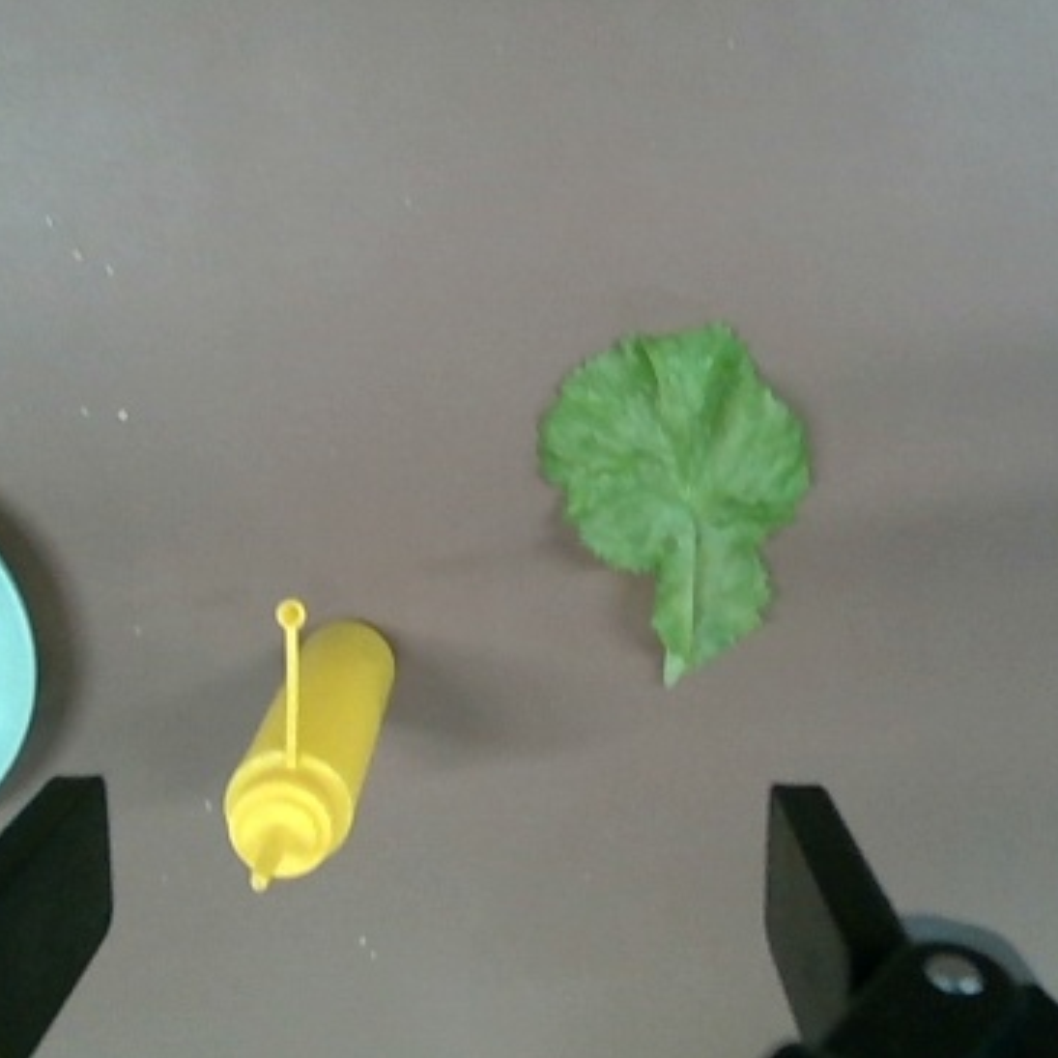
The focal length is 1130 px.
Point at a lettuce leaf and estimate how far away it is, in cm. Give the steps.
Position in the image: (679, 468)
Endpoints: (608, 349), (766, 606)
Apparent span = sqrt((766 - 608)^2 + (606 - 349)^2) = 302 px
True span ≈ 14.3 cm
Depth = focal length * true span / apparent span = 1130 * 14.3 / 302 = 53.5 cm
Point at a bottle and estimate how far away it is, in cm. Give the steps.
Position in the image: (311, 752)
Endpoints: (252, 739), (366, 772)
Apparent span = sqrt((366 - 252)^2 + (772 - 739)^2) = 119 px
True span ≈ 4.7 cm
Depth = focal length * true span / apparent span = 1130 * 4.7 / 119 = 44.6 cm
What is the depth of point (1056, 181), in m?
0.505
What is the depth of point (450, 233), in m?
0.513
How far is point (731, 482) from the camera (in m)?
0.513
